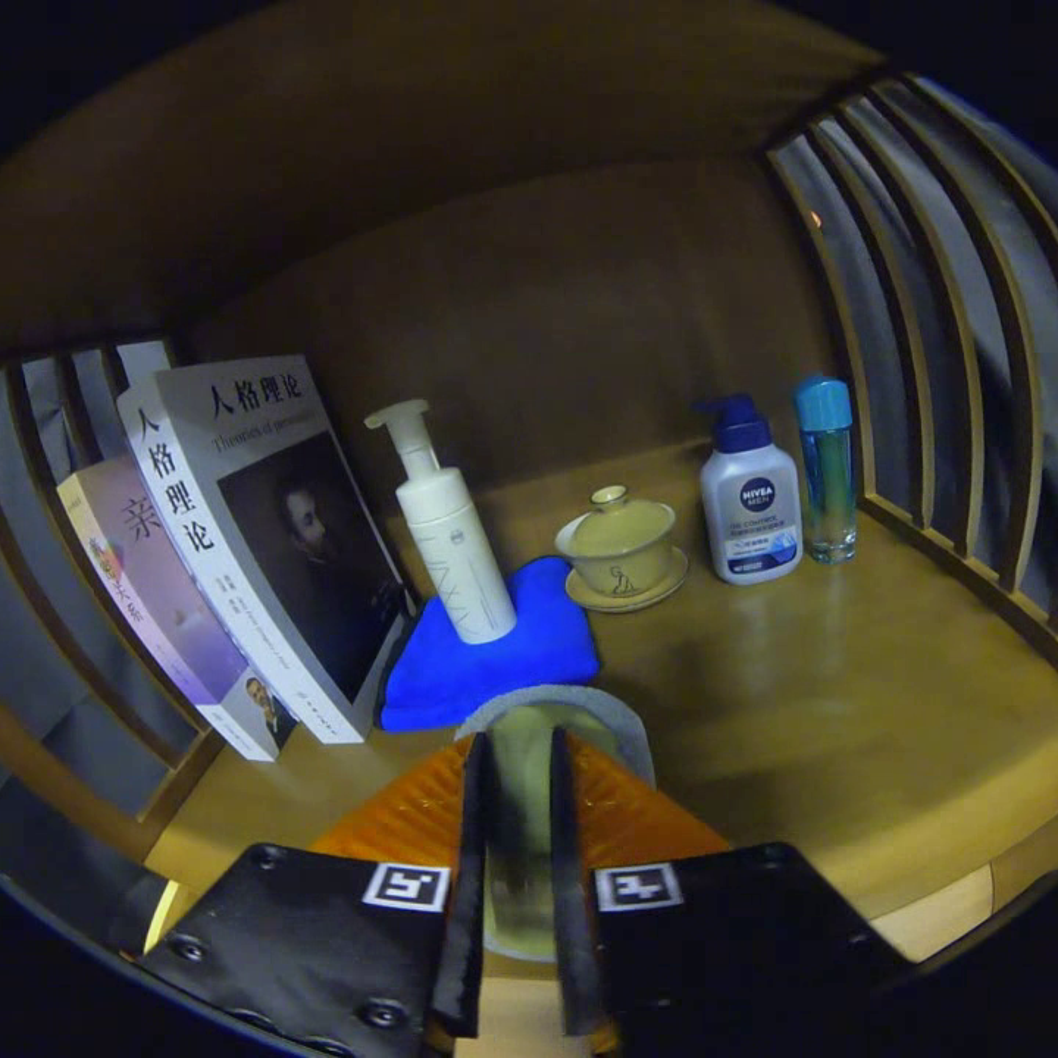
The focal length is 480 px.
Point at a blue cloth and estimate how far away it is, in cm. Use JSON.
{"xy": [448, 678], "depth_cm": 26.3}
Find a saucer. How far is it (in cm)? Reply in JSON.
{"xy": [606, 604], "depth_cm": 30.3}
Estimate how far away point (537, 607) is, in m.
0.314
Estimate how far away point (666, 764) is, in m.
0.191
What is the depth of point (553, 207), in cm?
27.0
